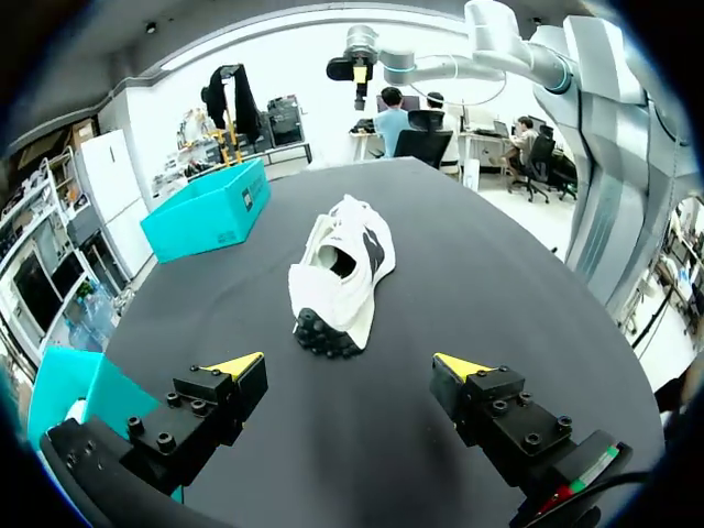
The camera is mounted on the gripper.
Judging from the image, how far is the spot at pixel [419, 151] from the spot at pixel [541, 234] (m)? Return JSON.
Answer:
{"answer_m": 1.52}
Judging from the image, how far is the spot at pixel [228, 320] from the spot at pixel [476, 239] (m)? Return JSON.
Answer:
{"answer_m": 0.47}
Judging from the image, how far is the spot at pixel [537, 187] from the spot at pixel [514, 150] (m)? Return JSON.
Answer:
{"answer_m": 0.66}
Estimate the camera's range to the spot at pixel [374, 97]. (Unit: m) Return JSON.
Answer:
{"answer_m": 2.45}
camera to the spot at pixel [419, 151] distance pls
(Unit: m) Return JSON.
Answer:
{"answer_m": 1.58}
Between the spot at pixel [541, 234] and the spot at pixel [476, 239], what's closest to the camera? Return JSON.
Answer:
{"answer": "spot at pixel [476, 239]"}
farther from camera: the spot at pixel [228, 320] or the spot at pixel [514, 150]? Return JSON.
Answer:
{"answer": "spot at pixel [514, 150]"}
